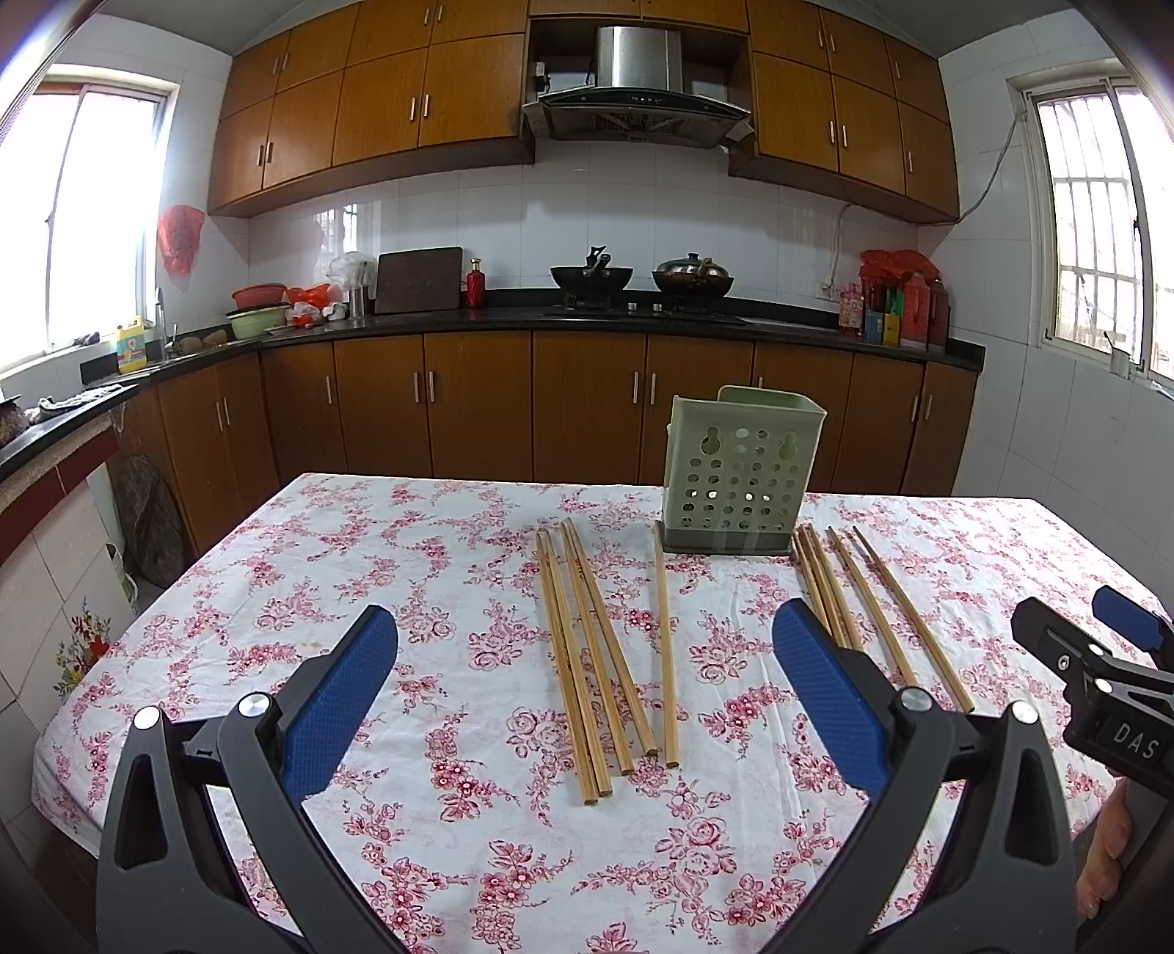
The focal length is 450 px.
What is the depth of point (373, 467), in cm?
159.5
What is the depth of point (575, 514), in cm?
45.4
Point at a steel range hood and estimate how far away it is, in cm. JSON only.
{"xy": [637, 100], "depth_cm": 118.1}
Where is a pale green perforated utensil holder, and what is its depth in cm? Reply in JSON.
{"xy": [739, 455], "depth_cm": 35.7}
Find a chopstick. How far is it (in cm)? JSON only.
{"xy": [890, 581], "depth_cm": 33.9}
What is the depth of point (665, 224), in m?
1.75
